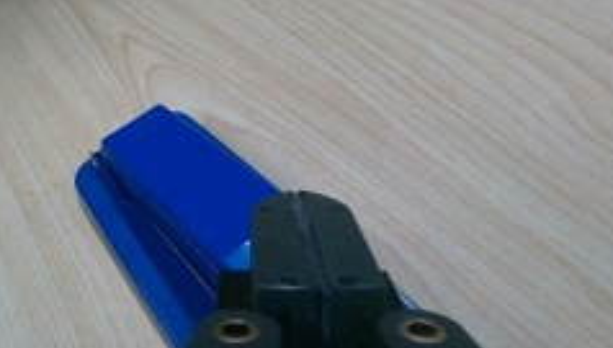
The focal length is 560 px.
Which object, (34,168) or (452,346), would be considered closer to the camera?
(452,346)

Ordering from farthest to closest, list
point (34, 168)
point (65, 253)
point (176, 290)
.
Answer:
point (34, 168), point (65, 253), point (176, 290)

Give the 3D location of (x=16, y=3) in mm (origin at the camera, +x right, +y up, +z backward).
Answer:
(-151, 89, -281)

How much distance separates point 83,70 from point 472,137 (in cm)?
16.4

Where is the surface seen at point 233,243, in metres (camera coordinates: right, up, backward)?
(-0.020, -0.019, -0.151)

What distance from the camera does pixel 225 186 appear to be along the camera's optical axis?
0.555 feet

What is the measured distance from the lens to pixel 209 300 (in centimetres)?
15.0

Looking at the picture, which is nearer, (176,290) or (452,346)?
(452,346)

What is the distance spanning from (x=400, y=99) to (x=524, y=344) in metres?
0.098

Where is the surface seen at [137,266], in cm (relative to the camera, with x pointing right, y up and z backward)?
(-5.1, -2.8, -16.5)

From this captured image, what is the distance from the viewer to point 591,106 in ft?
0.673

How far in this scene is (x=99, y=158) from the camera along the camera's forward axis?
0.188 m

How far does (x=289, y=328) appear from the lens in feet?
0.255

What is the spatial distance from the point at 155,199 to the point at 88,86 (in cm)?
9.5

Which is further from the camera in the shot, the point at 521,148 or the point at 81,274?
the point at 521,148

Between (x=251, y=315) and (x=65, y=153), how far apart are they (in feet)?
0.541

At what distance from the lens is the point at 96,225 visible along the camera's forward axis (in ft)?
0.615

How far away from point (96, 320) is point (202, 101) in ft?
0.317

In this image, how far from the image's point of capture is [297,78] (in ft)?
0.743

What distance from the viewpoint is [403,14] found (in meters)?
0.247

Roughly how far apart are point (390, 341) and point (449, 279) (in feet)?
0.336

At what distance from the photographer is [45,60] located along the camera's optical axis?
248mm

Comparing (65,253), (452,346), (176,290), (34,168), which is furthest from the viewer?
(34,168)
